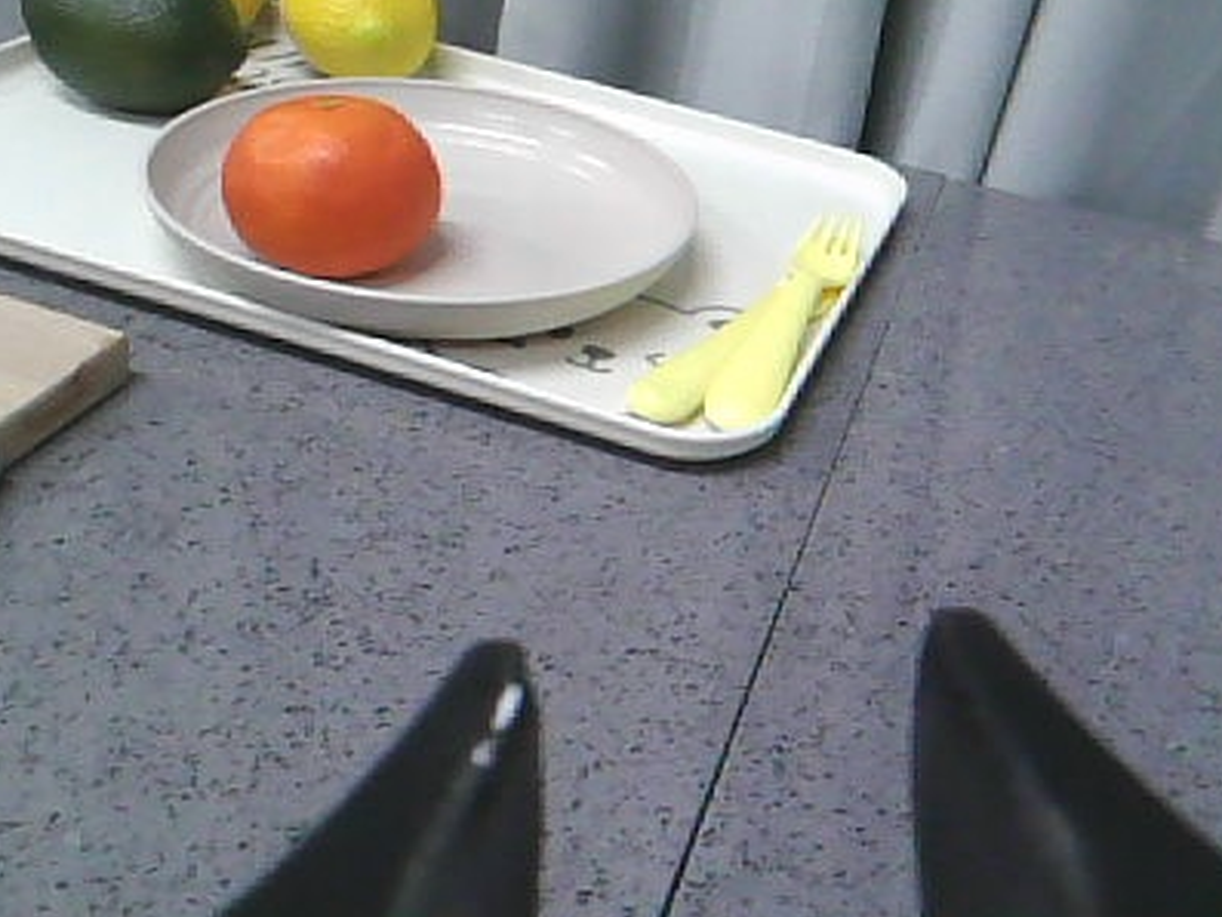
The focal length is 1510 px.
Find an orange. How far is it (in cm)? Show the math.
Position in the image: (330, 173)
Opposite edges: (223, 186), (441, 186)
Span in the image = 441 - 223 = 218 px
Actual span ~ 7.1 cm
Distance = focal length * actual span / span in the image = 1510 * 7.1 / 218 = 49.2 cm
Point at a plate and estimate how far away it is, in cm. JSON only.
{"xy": [570, 213], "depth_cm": 61.4}
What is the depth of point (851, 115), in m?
0.74
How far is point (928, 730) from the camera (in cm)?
10.2
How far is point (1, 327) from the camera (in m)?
0.46
